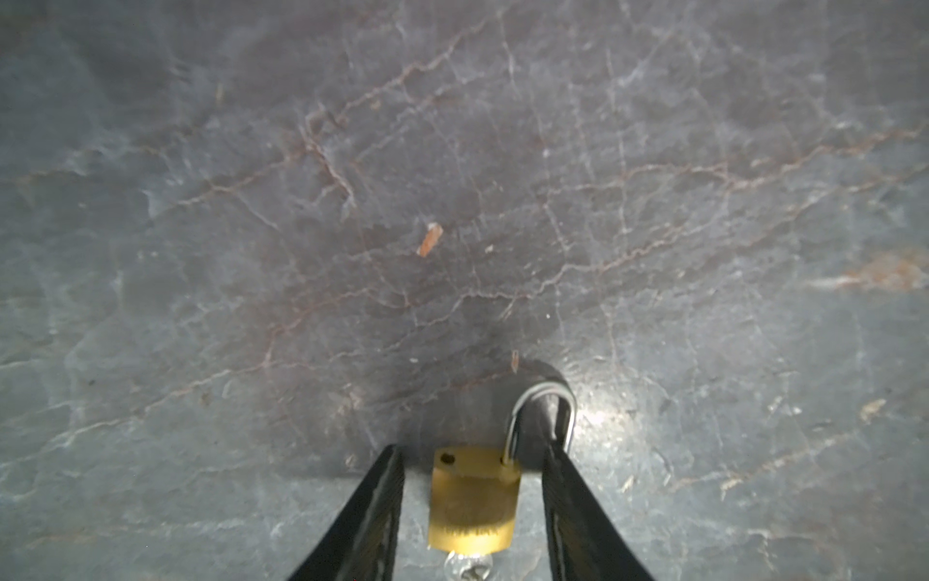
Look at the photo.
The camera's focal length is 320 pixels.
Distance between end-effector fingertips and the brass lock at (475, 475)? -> 0.3 in
